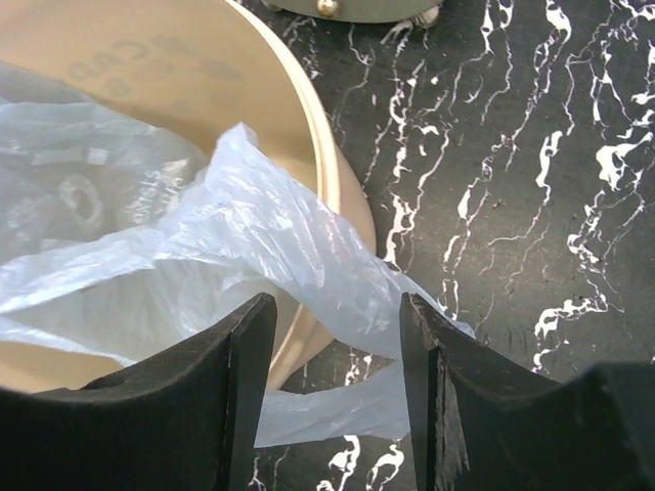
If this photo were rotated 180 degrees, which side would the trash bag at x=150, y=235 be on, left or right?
Right
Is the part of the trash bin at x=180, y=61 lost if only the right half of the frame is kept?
Yes
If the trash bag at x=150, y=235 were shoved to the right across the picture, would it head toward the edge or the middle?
The middle
